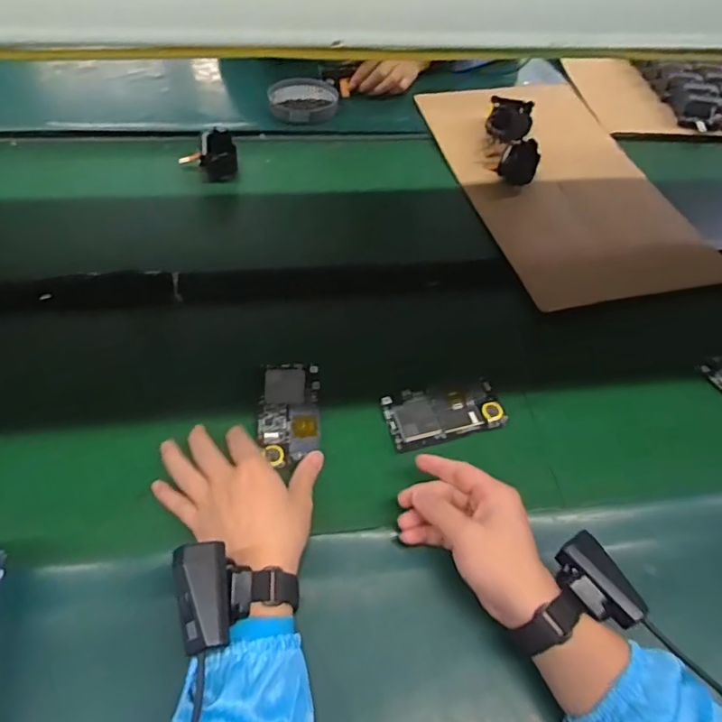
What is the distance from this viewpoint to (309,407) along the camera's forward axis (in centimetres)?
57.9

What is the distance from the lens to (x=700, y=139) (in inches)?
37.09

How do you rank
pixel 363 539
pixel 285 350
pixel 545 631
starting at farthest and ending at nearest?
pixel 285 350 → pixel 363 539 → pixel 545 631

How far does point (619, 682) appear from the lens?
389 millimetres

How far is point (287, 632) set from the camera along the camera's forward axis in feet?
1.327

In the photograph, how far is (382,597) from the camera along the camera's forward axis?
0.471 meters

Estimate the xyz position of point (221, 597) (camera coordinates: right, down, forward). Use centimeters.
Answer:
(-9.5, 16.0, 37.9)

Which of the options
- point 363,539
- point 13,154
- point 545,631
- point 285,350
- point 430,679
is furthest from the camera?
point 13,154

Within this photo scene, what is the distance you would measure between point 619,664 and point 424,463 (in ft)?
0.676

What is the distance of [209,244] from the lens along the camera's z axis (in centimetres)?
81.1

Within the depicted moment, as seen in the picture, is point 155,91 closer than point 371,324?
No

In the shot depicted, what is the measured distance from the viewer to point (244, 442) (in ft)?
1.683

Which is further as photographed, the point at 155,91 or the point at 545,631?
the point at 155,91

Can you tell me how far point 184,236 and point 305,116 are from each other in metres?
0.285

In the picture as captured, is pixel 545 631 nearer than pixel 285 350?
Yes

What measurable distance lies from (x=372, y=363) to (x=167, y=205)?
1.217 feet

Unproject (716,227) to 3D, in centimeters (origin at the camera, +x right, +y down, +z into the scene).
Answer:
(66.3, -24.9, 104.3)

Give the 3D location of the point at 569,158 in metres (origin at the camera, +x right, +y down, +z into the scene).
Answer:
(0.336, -0.326, 0.899)

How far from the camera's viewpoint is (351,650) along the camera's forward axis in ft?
1.480

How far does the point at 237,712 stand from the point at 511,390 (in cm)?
49.5

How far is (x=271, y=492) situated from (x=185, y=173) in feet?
1.744

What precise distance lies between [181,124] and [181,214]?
0.193m

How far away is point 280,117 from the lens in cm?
88.5
